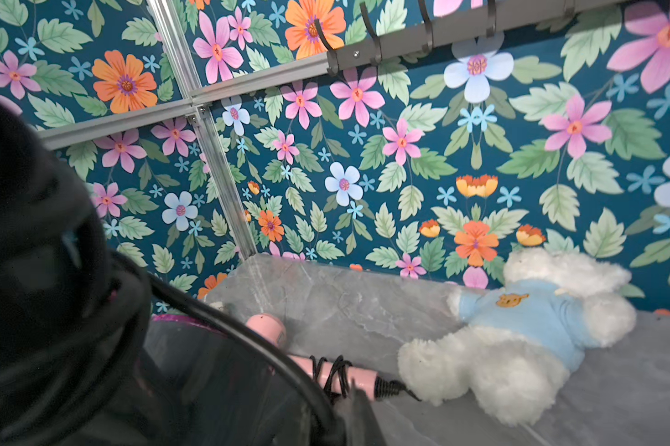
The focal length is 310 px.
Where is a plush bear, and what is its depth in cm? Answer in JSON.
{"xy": [558, 312], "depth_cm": 34.5}
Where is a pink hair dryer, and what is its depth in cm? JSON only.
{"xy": [379, 387], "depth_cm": 40.3}
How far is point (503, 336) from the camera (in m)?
0.361
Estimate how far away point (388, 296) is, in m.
0.585
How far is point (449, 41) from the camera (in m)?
0.404
